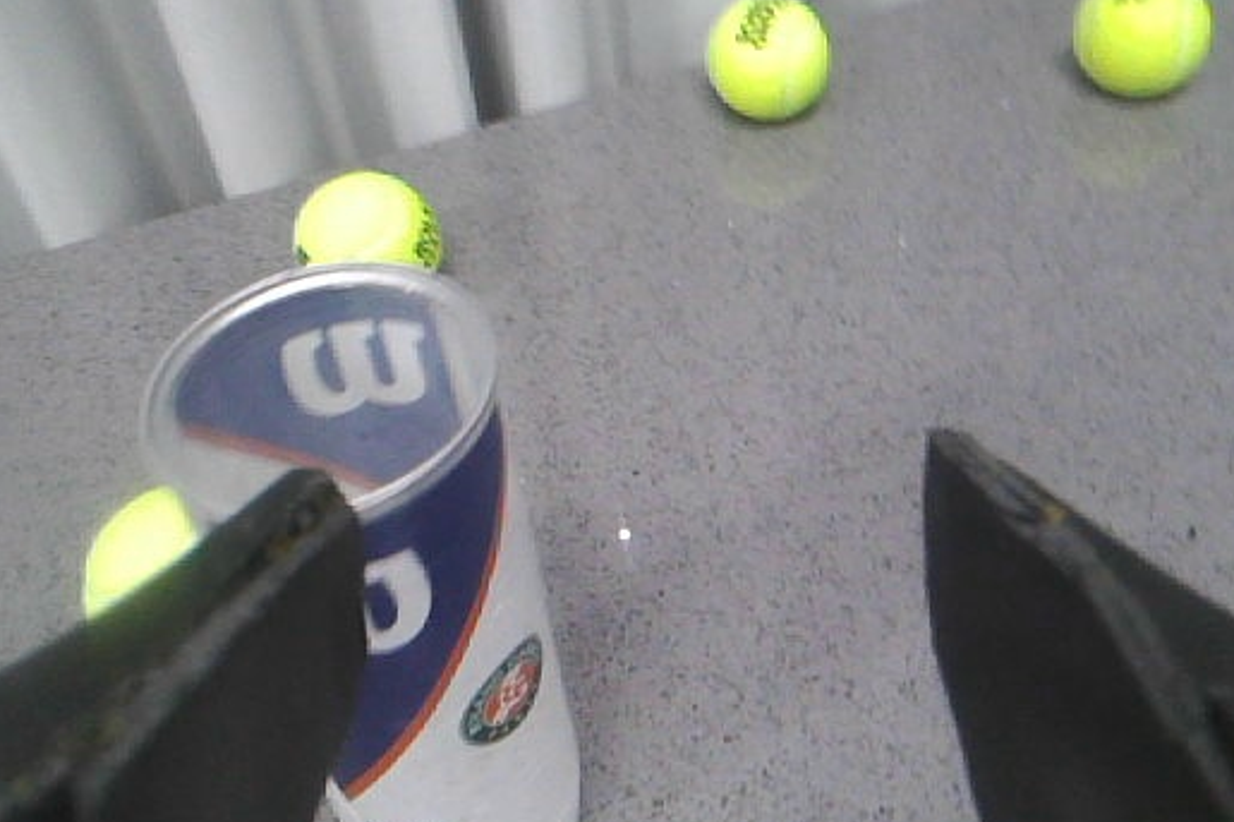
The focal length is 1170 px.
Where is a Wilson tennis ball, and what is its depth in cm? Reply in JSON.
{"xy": [363, 214], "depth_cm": 53.9}
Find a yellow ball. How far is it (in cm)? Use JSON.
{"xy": [1141, 20], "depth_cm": 62.3}
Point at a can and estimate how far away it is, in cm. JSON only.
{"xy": [348, 370], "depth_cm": 28.7}
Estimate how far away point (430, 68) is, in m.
0.663
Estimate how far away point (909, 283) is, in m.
0.564
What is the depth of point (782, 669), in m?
0.419
